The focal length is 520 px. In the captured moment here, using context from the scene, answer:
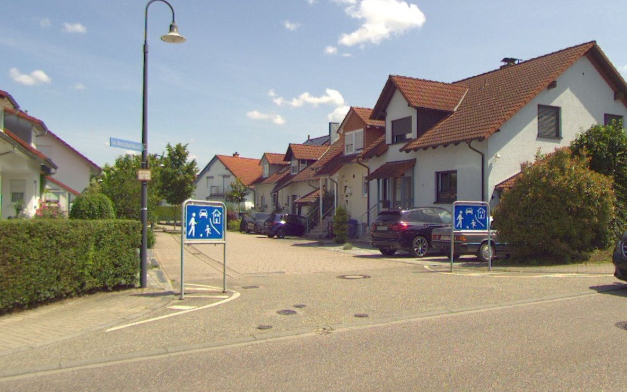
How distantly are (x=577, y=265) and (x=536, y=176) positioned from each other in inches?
99.0

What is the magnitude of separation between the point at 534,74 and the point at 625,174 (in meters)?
8.37

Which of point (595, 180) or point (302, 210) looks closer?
point (595, 180)

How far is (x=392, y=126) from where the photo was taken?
25844 mm

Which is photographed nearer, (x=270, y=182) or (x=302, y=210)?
(x=302, y=210)

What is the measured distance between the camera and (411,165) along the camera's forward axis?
2408 centimetres

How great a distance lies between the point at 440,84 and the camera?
25874 millimetres

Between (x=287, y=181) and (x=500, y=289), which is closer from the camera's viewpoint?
(x=500, y=289)

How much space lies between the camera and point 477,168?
2048 cm

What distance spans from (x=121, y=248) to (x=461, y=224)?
790 centimetres

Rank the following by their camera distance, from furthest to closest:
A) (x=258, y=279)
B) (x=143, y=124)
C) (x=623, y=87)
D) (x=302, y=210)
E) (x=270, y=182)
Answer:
(x=270, y=182) → (x=302, y=210) → (x=623, y=87) → (x=258, y=279) → (x=143, y=124)

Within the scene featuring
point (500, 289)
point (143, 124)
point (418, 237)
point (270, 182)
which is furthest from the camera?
point (270, 182)

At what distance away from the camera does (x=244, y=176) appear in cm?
6001

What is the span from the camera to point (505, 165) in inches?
808

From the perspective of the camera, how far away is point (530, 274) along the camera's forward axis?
10.8 meters

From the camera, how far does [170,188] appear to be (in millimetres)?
41902

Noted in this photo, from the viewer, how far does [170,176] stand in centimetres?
4184

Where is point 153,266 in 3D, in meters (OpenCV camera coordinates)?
(-4.31, 1.82, 14.14)

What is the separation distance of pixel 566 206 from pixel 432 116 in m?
11.5

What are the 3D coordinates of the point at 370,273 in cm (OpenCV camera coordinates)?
(130, 169, 1181)

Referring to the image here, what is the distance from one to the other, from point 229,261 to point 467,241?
7.06 metres

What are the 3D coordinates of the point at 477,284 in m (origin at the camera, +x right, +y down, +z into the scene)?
(3.00, 1.55, 9.55)

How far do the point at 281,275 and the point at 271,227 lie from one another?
2148 centimetres
